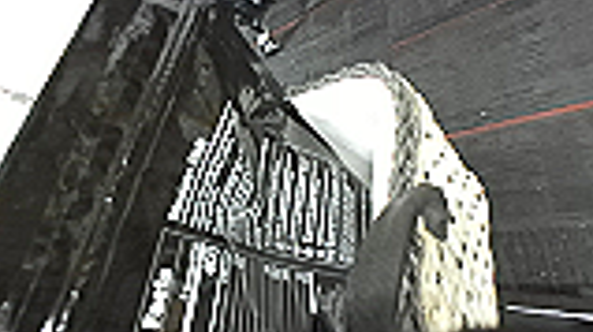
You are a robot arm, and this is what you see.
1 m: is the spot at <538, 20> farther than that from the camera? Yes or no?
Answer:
no
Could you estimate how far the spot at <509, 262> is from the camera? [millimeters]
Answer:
679 mm or so.
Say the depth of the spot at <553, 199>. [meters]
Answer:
Depth: 0.661 m.
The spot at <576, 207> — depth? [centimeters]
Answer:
Looks like 63.8 cm.
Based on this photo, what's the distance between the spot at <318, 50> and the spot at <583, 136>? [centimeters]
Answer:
~76.5 cm
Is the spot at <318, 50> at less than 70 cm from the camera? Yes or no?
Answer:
no
